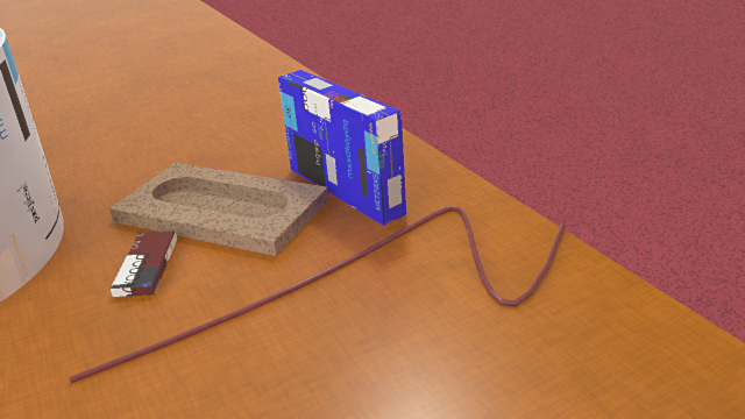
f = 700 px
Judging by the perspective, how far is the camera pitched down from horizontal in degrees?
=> 31°
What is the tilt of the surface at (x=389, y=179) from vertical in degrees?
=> 0°
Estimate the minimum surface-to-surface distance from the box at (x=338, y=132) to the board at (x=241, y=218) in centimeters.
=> 0.5 cm
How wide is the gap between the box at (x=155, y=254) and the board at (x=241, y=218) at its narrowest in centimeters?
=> 0.4 cm
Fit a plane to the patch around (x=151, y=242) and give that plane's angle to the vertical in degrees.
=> 90°
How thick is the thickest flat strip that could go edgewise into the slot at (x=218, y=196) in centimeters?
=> 3.1 cm
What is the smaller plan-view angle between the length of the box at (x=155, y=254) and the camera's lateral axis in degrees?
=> 89°
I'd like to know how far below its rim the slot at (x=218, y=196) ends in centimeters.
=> 0.8 cm
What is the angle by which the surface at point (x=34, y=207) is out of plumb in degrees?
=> 2°
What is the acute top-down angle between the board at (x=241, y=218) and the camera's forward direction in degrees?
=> 64°
